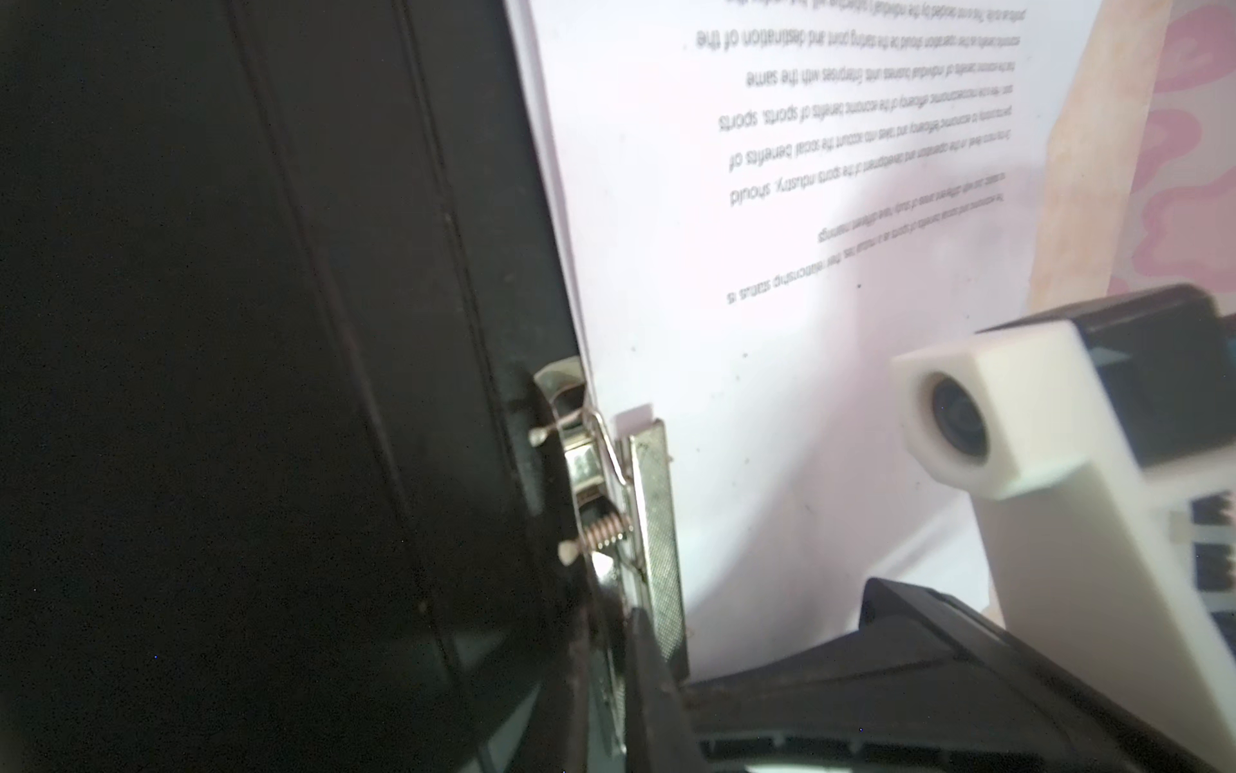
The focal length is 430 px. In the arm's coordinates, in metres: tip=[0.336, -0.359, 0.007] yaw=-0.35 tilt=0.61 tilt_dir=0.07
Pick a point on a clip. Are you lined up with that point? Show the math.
Clip: pixel (651, 522)
Going straight down, the gripper lands at: (599, 636)
Offset right in the picture ≈ 0.009 m
Offset up in the picture ≈ 0.025 m
Picture right, in the arm's axes = (cos(yaw), sin(yaw)) = (cos(-0.35), sin(-0.35)) = (0.939, -0.343)
Picture up, in the arm's axes = (-sin(yaw), cos(yaw)) = (0.343, 0.939)
Move = offset right × picture right + offset up × picture up = 0.009 × (0.939, -0.343) + 0.025 × (0.343, 0.939) = (0.017, 0.020) m
Goal = tip + move = (0.336, -0.359) + (0.017, 0.020) = (0.353, -0.339) m
Distance to move = √(0.017² + 0.020²) = 0.026 m
Lined up (within 0.02 m)? 0.026 ≥ 0.02, so no
